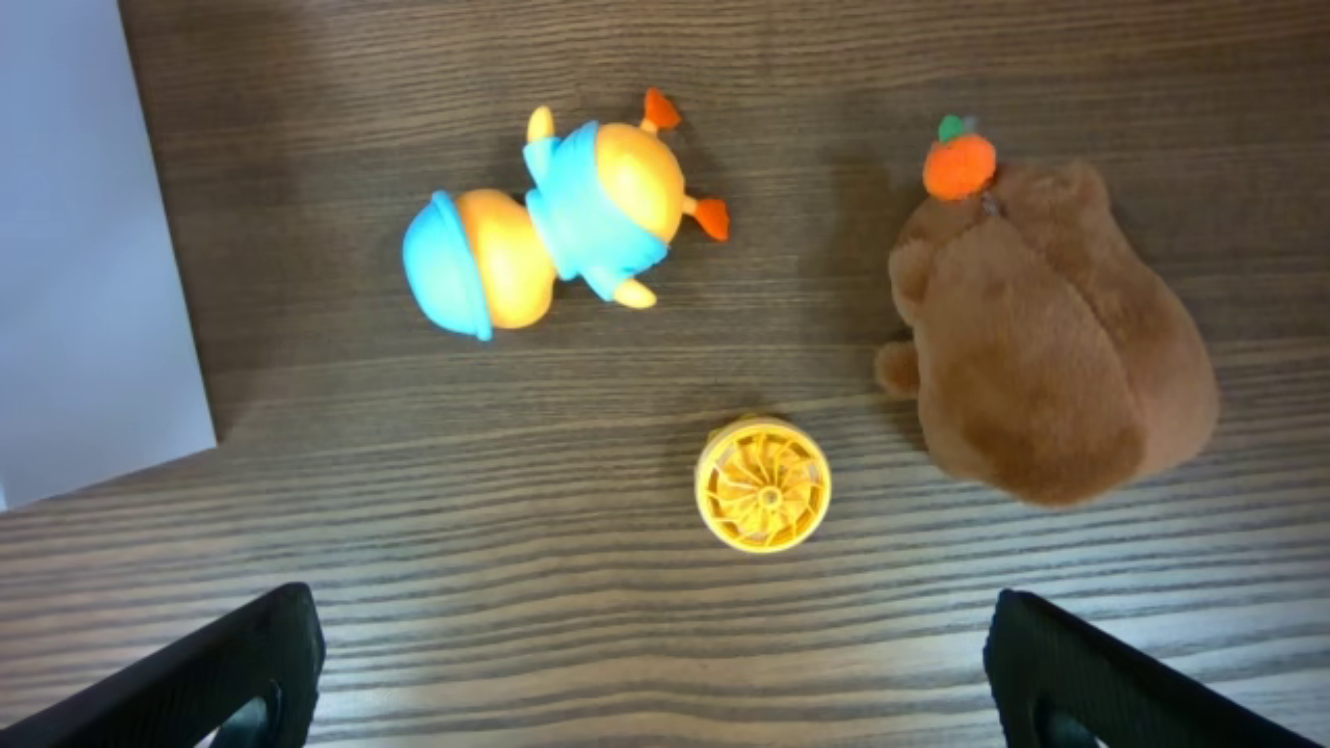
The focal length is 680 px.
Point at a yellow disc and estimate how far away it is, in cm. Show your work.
Location: (763, 474)
Endpoints: (695, 485), (830, 485)
Apparent size = 830 − 695 = 135 px
True size ≈ 5.1 cm
Depth = focal length × true size / apparent size = 680 × 5.1 / 135 = 25.7 cm
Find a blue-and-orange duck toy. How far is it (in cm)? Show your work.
Location: (487, 248)
Endpoints: (404, 246), (681, 189)
Apparent size = √((681 − 404)² + (246 − 189)²) = 283 px
True size ≈ 9.7 cm
Depth = focal length × true size / apparent size = 680 × 9.7 / 283 = 23.3 cm
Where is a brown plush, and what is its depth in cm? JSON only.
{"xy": [1054, 370], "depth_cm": 18.9}
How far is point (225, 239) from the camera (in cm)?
26.7
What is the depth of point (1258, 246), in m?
0.270
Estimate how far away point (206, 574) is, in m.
0.279
